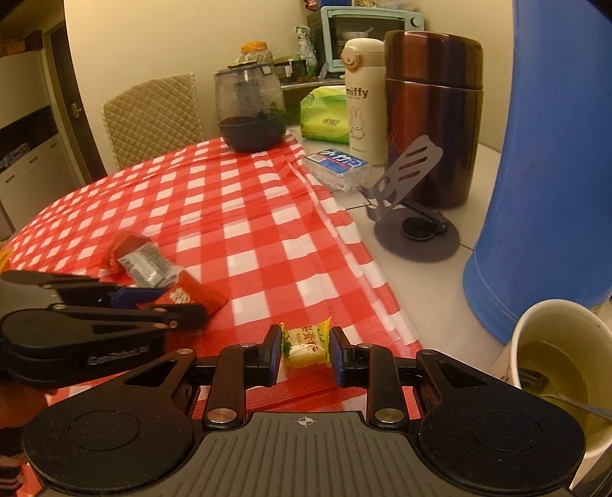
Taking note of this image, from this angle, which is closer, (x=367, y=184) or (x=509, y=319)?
(x=509, y=319)

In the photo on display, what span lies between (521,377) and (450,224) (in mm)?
188

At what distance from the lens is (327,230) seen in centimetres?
27.8

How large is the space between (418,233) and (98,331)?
26.7 cm

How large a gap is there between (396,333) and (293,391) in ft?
0.26

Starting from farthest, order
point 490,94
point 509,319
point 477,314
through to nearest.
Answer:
point 490,94 > point 477,314 > point 509,319

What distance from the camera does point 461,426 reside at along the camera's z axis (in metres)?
0.05

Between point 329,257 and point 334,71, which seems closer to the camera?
point 329,257

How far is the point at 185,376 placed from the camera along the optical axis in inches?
2.97

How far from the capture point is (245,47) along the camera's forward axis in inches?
36.68

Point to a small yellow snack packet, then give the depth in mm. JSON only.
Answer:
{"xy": [308, 342], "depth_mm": 135}

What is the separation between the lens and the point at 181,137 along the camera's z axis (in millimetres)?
1035

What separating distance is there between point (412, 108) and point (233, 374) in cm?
28.8

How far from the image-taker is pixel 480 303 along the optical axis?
185 millimetres

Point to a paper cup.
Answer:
(562, 367)

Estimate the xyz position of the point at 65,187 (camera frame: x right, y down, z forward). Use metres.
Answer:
(-2.509, -0.801, 2.126)

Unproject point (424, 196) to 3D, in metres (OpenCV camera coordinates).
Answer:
(0.134, -0.075, 0.296)

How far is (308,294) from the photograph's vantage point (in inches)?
8.87

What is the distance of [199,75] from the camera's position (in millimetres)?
1052
